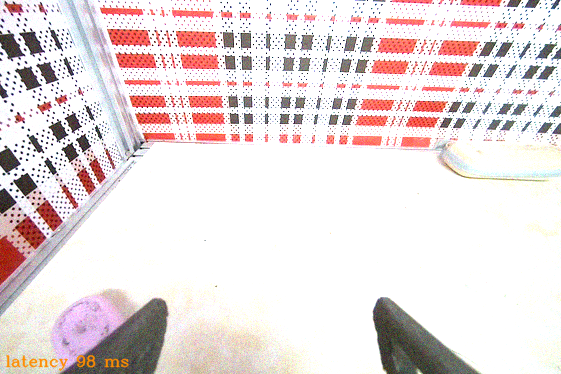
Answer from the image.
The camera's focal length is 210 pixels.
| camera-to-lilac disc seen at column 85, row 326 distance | 6 inches |
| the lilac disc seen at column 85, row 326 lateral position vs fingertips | 5 inches to the left |
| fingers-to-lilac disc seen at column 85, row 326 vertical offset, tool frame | 3 inches down |
